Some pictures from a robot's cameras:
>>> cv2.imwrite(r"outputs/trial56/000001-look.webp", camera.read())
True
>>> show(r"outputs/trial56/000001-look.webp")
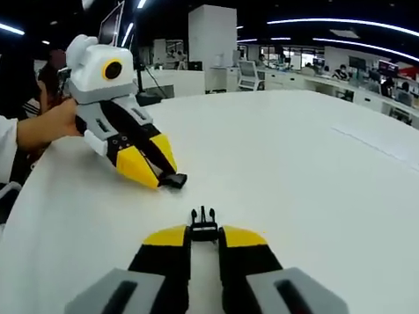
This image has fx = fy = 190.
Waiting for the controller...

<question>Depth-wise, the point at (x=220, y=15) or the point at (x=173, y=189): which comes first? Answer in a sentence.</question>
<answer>Out of the point at (x=220, y=15) and the point at (x=173, y=189), closest to the camera is the point at (x=173, y=189).</answer>
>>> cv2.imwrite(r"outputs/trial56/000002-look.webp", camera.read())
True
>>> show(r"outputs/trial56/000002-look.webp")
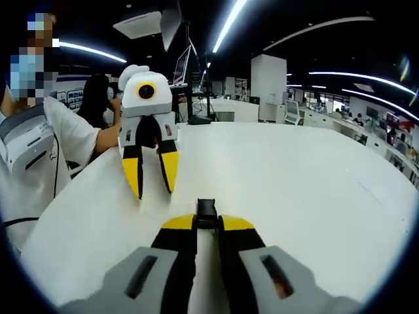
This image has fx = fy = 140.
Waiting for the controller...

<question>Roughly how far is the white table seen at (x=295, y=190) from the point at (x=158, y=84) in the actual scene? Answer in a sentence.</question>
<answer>Between the white table seen at (x=295, y=190) and the point at (x=158, y=84), the distance is 0.25 metres.</answer>
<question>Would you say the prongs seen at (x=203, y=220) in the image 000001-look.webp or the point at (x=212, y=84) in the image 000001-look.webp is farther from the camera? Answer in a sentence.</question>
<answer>Between the prongs seen at (x=203, y=220) in the image 000001-look.webp and the point at (x=212, y=84) in the image 000001-look.webp, the more distant from the lens is the point at (x=212, y=84) in the image 000001-look.webp.</answer>
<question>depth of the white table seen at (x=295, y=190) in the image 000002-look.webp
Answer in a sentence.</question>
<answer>The distance from the camera to the white table seen at (x=295, y=190) in the image 000002-look.webp is 0.17 metres.</answer>
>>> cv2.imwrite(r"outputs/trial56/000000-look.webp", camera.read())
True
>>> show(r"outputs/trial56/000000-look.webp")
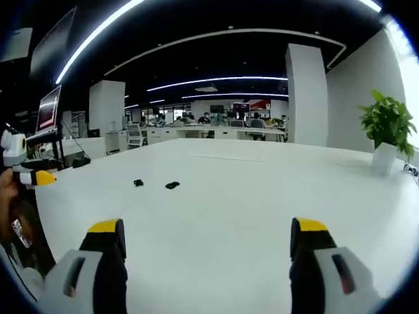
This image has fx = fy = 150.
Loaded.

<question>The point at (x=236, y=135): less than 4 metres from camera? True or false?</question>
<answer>True</answer>
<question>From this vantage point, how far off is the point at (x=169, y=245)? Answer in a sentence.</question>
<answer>The point at (x=169, y=245) has a depth from the camera of 0.17 metres.</answer>
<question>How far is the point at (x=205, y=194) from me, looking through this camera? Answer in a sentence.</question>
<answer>From where the picture was taken, the point at (x=205, y=194) is about 0.30 metres away.</answer>
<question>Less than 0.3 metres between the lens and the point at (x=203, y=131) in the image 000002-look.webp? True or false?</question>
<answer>False</answer>
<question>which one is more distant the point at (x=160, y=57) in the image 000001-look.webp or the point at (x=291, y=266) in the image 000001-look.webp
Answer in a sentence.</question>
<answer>When the point at (x=160, y=57) in the image 000001-look.webp and the point at (x=291, y=266) in the image 000001-look.webp are compared by camera distance, the farther is the point at (x=160, y=57) in the image 000001-look.webp.</answer>
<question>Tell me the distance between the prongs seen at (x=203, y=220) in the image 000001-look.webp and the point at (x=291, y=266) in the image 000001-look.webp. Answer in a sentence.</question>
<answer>Measured in 3D, the distance from the prongs seen at (x=203, y=220) in the image 000001-look.webp to the point at (x=291, y=266) in the image 000001-look.webp is 0.08 metres.</answer>
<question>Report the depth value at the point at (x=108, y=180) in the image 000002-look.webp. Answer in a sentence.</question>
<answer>The scene depth at the point at (x=108, y=180) in the image 000002-look.webp is 0.19 metres.</answer>
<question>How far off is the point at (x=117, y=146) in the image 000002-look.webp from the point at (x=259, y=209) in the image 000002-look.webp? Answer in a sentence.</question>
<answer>Measured in 3D, the distance from the point at (x=259, y=209) in the image 000002-look.webp to the point at (x=117, y=146) in the image 000002-look.webp is 0.39 metres.</answer>
